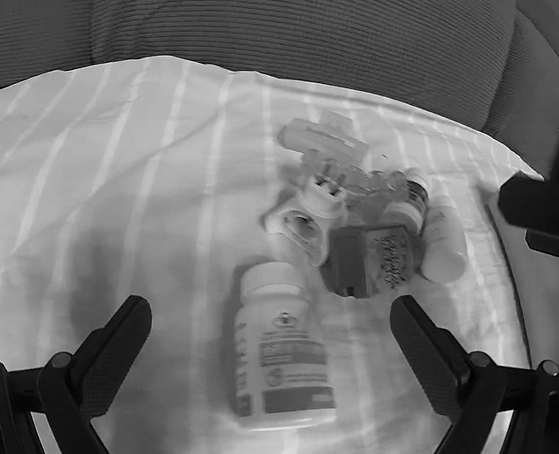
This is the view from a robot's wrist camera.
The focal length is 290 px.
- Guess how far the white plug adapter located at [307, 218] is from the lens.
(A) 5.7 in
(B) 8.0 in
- B
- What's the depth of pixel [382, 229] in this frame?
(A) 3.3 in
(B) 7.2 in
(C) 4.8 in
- B
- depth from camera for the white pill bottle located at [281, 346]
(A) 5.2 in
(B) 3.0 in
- A
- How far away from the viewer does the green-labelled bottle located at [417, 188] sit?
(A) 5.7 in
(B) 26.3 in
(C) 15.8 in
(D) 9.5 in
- D
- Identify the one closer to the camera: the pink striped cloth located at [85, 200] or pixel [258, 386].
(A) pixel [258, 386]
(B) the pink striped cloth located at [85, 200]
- A
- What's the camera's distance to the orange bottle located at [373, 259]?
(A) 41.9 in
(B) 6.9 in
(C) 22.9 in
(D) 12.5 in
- B
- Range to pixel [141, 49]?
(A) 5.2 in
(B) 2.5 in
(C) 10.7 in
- C
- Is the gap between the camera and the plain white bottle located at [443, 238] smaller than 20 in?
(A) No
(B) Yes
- B
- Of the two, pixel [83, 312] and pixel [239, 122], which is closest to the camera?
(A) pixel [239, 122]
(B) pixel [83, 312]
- B
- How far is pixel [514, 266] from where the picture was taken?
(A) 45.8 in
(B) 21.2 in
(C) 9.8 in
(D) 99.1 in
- C
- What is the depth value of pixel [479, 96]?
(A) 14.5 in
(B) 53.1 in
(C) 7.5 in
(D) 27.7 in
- A
